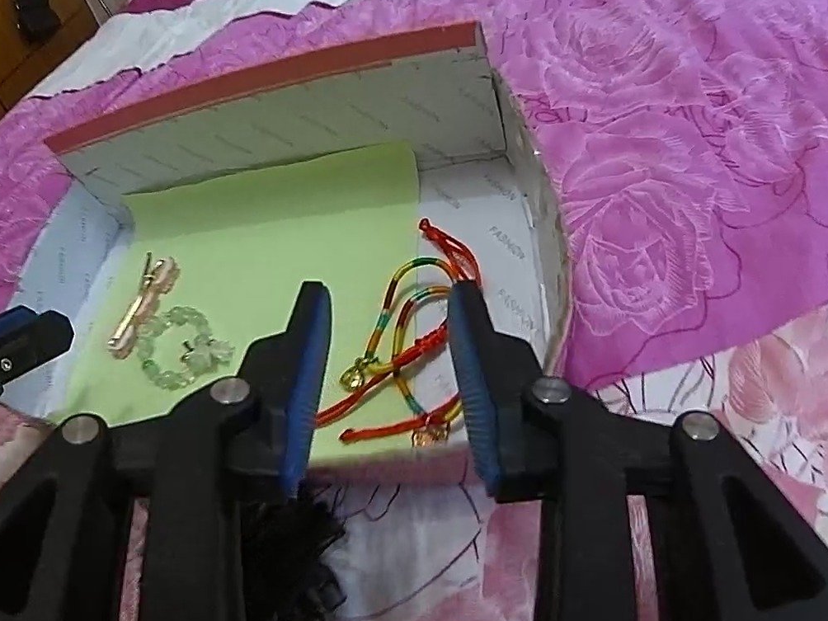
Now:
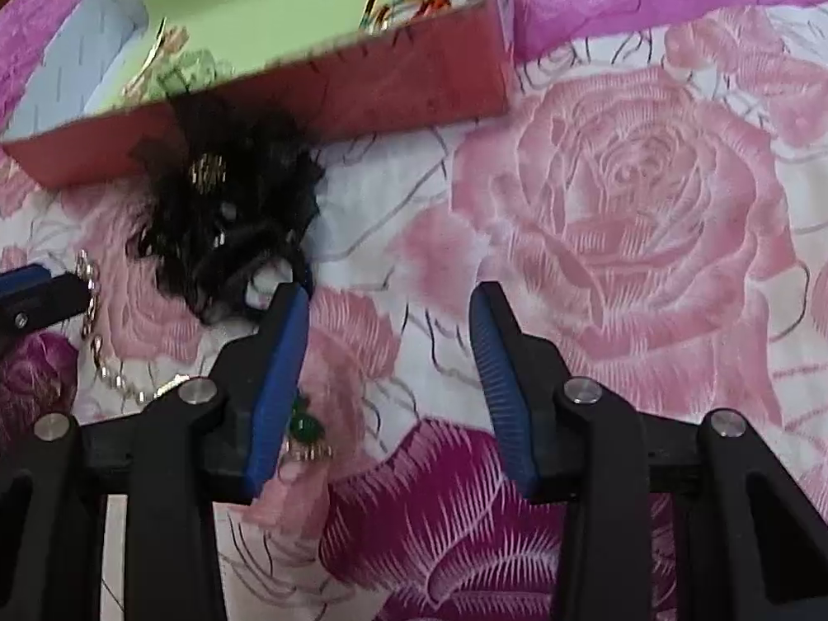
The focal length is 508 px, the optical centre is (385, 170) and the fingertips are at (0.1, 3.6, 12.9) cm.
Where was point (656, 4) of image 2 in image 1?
[723, 313]
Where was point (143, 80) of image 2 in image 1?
[131, 331]
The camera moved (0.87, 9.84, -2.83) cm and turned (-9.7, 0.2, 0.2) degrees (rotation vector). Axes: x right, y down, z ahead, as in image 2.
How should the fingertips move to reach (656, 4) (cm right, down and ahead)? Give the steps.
Match in image 1: (723, 313)
Lens distortion: too large to triangulate
Depth ≈ 18.9 cm
Right of the camera ≈ 11.7 cm
Down from the camera ≈ -7.2 cm
Offset = (right, down, depth) − fingertips = (11.7, -7.2, 18.9) − (0.1, 3.6, 12.9) = (11.6, -10.8, 6.0) cm
Would closing now pinch that exact spot? no
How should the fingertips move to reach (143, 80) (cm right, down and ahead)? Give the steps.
Match in image 1: (131, 331)
Lens distortion: too large to triangulate
Depth ≈ 27.4 cm
Right of the camera ≈ -14.4 cm
Down from the camera ≈ -5.3 cm
Offset = (right, down, depth) − fingertips = (-14.4, -5.3, 27.4) − (0.1, 3.6, 12.9) = (-14.5, -8.9, 14.5) cm
Would closing now pinch that exact spot? no
